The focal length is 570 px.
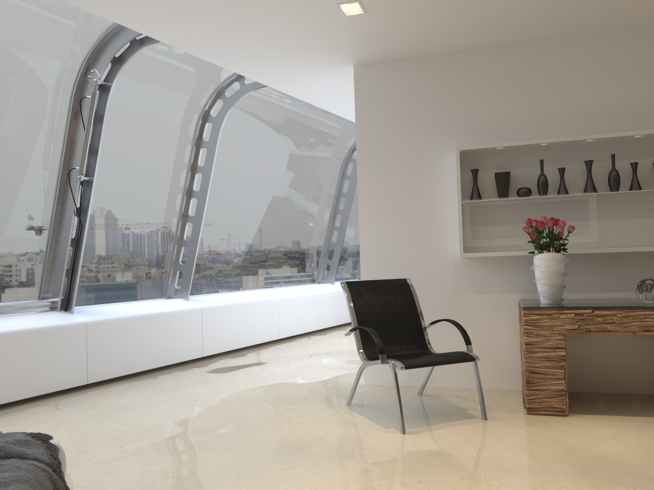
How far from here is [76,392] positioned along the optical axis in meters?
5.14

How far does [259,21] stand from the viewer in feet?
13.7

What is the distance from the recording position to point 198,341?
6.51 m

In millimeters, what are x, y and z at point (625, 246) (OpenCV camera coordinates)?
(2281, 12, 4327)

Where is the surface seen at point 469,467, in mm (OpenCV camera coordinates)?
(753, 1182, 3000)

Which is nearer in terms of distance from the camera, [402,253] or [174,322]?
[402,253]

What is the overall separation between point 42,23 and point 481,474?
460cm

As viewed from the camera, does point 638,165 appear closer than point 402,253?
Yes

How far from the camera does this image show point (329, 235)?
9.72 meters

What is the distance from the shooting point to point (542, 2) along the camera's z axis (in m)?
4.01

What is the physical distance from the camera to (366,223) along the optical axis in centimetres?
511

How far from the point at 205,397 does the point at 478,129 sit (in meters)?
3.25

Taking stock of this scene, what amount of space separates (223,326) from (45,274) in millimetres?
2210

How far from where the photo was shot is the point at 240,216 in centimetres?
762

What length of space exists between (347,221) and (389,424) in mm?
5956

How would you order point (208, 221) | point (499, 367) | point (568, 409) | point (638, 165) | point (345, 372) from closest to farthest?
1. point (568, 409)
2. point (638, 165)
3. point (499, 367)
4. point (345, 372)
5. point (208, 221)

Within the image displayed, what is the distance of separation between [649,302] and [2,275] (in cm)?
522

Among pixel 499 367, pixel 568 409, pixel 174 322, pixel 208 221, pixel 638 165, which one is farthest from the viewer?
pixel 208 221

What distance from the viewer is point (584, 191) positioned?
14.5 feet

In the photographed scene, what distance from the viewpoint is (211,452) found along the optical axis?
3391 mm

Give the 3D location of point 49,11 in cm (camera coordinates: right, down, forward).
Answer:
(-220, -186, 450)

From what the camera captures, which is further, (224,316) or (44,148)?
(224,316)

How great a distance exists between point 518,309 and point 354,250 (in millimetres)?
6290
